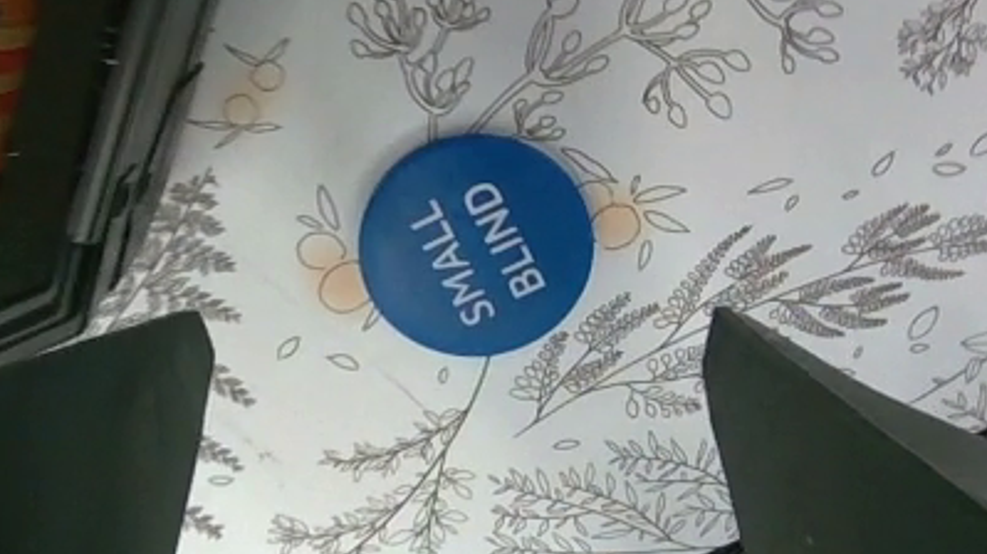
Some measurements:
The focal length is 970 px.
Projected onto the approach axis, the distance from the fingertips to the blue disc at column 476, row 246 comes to 1.7 inches.
